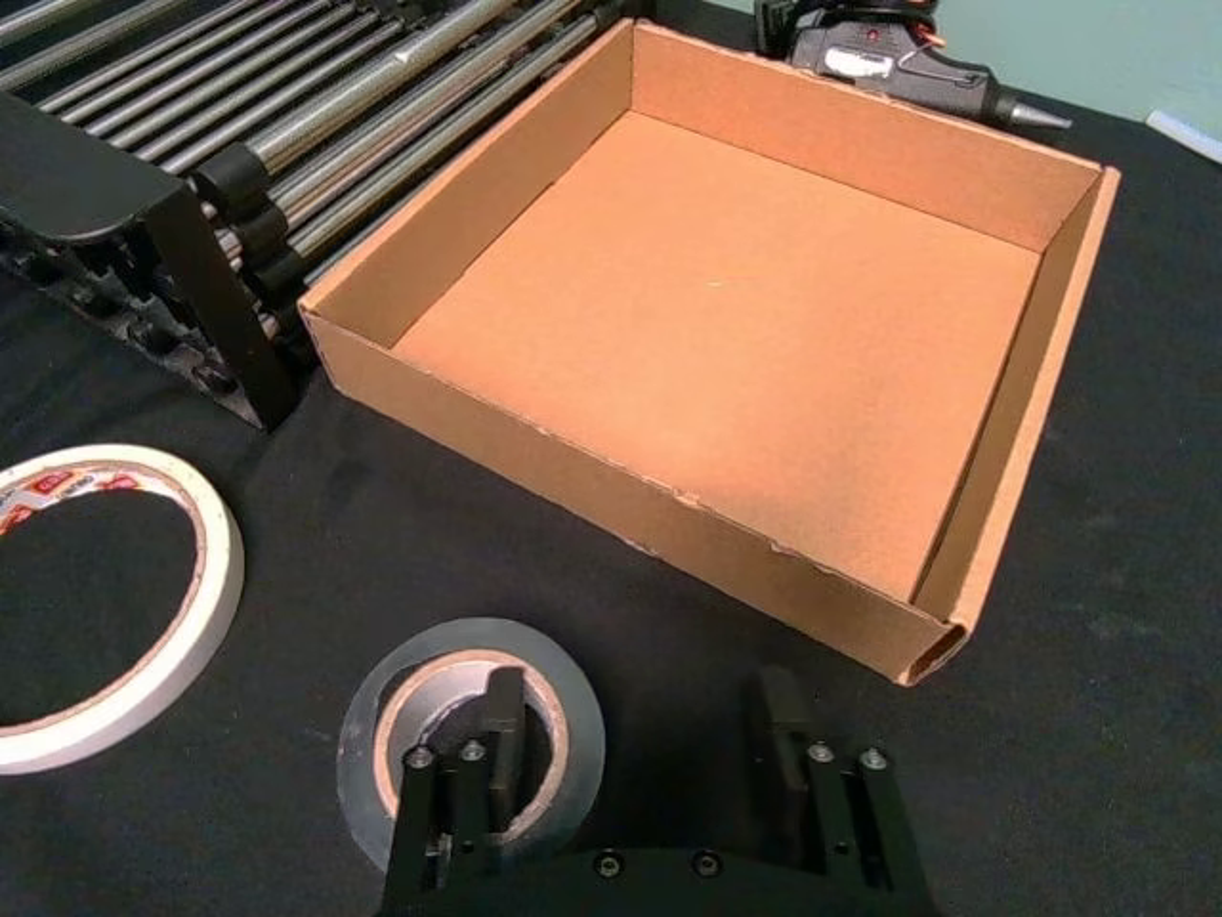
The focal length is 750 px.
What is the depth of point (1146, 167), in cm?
32.6
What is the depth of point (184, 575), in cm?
21.3
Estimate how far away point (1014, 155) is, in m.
0.273
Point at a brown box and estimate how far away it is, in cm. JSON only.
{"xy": [739, 304], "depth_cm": 27.4}
